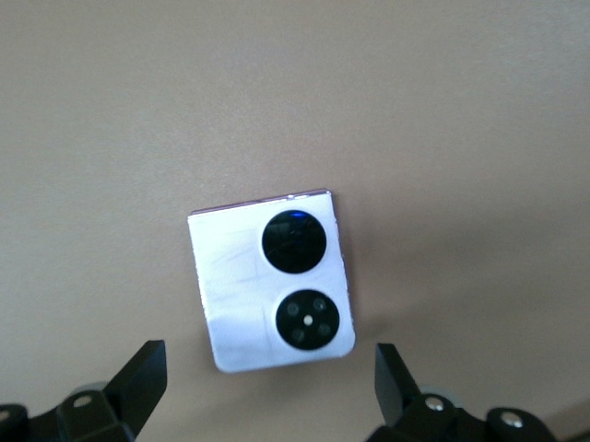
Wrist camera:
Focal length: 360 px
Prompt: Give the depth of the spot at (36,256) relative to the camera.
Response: 20.0 cm

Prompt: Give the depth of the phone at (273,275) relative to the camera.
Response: 17.8 cm

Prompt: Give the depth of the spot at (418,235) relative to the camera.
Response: 19.1 cm

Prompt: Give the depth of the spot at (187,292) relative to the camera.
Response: 19.7 cm

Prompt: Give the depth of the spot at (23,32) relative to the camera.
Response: 19.5 cm

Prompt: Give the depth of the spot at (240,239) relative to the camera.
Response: 17.8 cm

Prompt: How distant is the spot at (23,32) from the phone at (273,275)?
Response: 19.2 cm

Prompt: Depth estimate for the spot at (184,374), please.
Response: 20.0 cm

